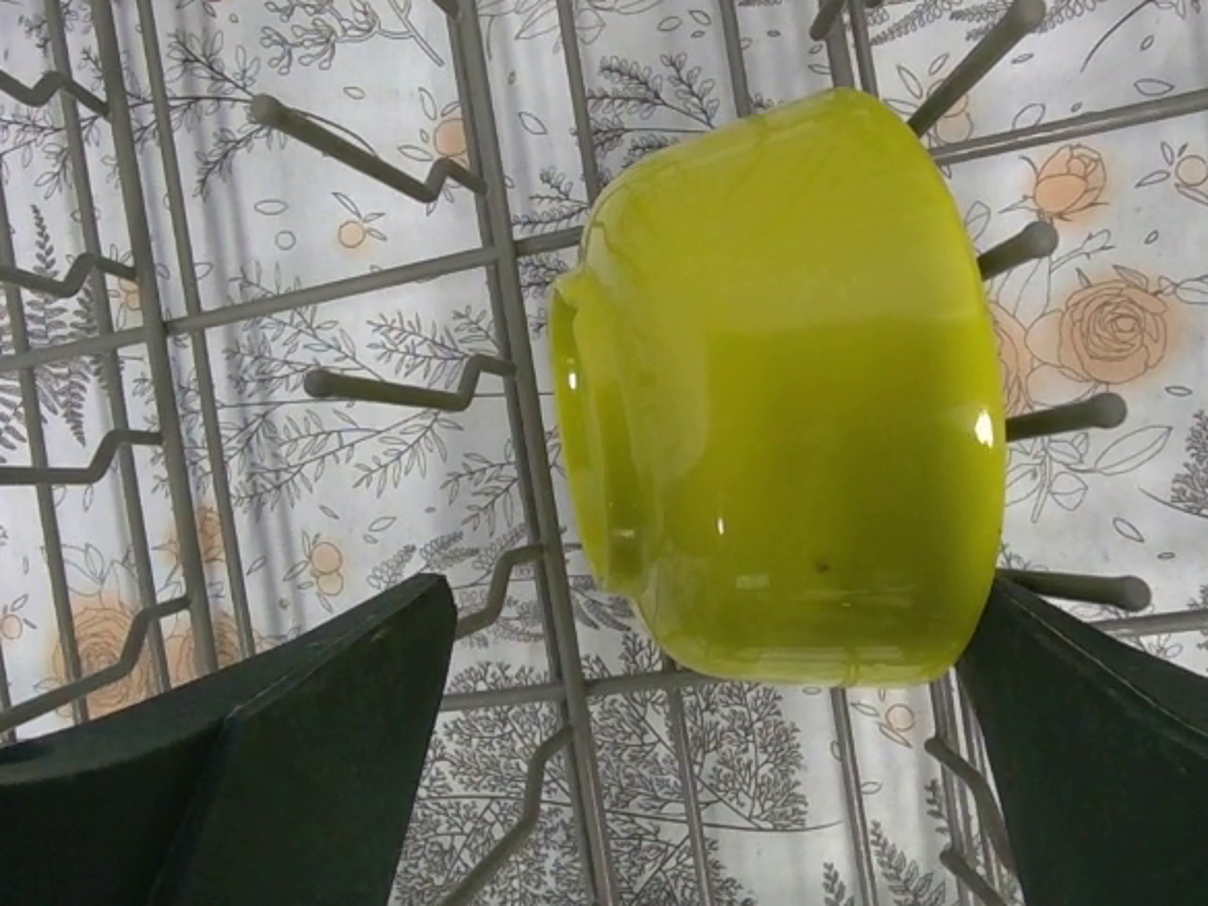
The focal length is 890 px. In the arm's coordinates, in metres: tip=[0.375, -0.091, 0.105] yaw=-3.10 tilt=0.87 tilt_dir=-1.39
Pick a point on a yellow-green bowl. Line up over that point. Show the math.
Yellow-green bowl: pixel (776, 363)
Going straight down, the gripper lands at: (711, 582)
Error right in the image ≈ 0.013 m
Error up in the image ≈ 0.033 m
Image right, in the arm's axes = (cos(yaw), sin(yaw)) = (cos(-3.10), sin(-3.10)) = (-0.999, -0.042)
Image up, in the arm's axes = (-sin(yaw), cos(yaw)) = (0.042, -0.999)
Move = error right × image right + error up × image up = 0.013 × (-0.999, -0.042) + 0.033 × (0.042, -0.999) = (-0.012, -0.034) m
Target = tip + move = (0.375, -0.091) + (-0.012, -0.034) = (0.363, -0.125) m
Length of the move = √((-0.012)² + (-0.034)²) = 0.036 m
Lined up to begin with (within 0.02 m)? 0.036 ≥ 0.02, so no
